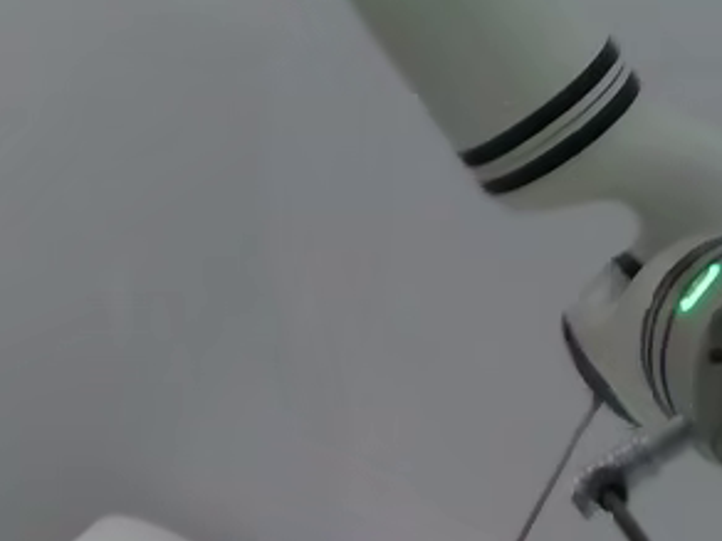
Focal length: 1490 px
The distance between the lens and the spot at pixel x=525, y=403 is 75.7 cm.
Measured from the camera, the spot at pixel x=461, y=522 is 76.9 cm away.
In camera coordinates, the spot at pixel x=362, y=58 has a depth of 74.8 cm.
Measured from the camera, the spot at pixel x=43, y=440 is 79.3 cm away.
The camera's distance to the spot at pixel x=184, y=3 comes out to 75.7 cm.
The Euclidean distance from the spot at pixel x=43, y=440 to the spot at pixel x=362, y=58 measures 26.1 cm.
